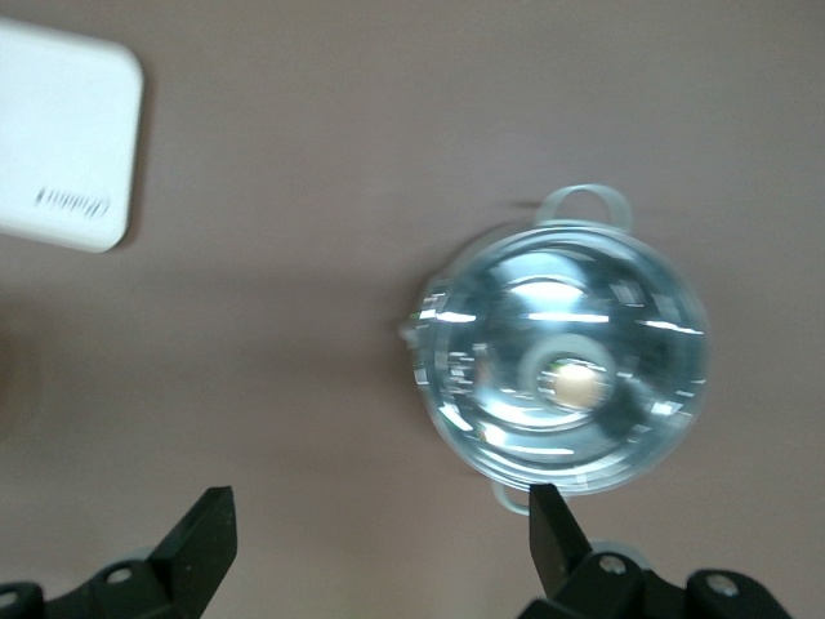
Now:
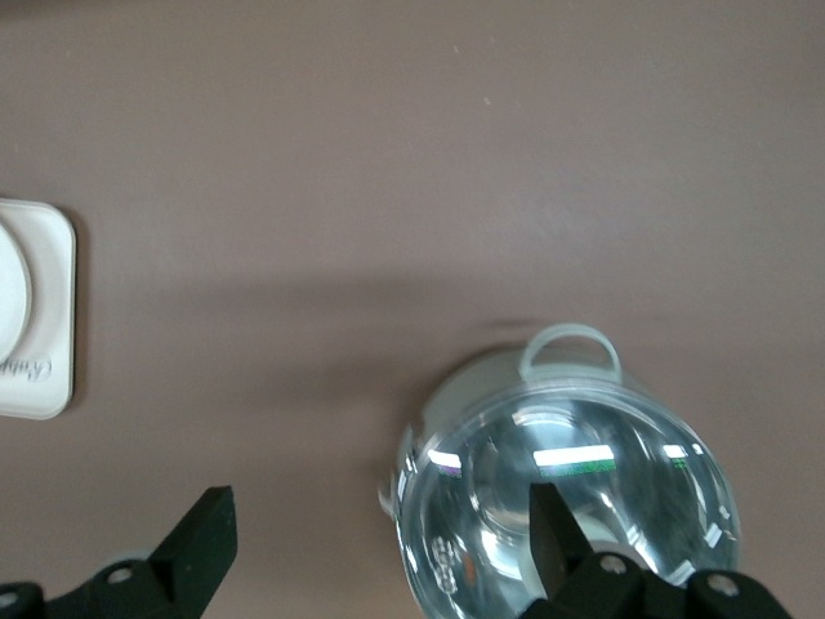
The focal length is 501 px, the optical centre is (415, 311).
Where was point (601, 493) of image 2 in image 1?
[593, 349]
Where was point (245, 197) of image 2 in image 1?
[300, 63]
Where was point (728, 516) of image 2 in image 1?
[700, 356]
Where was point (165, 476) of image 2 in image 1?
[202, 316]
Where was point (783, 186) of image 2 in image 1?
[783, 99]
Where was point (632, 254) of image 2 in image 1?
[643, 149]
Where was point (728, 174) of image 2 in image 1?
[737, 84]
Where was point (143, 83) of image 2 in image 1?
out of view
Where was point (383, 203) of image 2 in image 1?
[427, 80]
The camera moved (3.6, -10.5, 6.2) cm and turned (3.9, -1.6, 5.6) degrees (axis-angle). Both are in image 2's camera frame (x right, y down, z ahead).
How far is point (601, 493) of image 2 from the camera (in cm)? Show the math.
In image 1: (593, 349)
Lens distortion: small
Without the rotation = (593, 349) rotated by (-3.9, 1.6, -5.6) degrees = (615, 365)
Parallax in y = 365 - 493 = -128 px
Pixels from centre = 365 - 311 = 54 px
Depth = (focal length * move down - pixels from centre * move ahead) / parallax = (501 * (-10.5) - 54 * 6.2) / (-128) = (-5260.5 - 334.8) / (-128) = -5595.3 / (-128) = 43.7 cm
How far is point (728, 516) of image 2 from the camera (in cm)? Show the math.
In image 1: (700, 356)
Lens distortion: small
Without the rotation = (700, 356) rotated by (-3.9, 1.6, -5.6) degrees = (726, 362)
Parallax in y = 362 - 516 = -154 px
Pixels from centre = 362 - 311 = 51 px
Depth = (focal length * move down - pixels from centre * move ahead) / parallax = (501 * (-10.5) - 51 * 6.2) / (-154) = (-5260.5 - 316.2) / (-154) = -5576.7 / (-154) = 36.2 cm
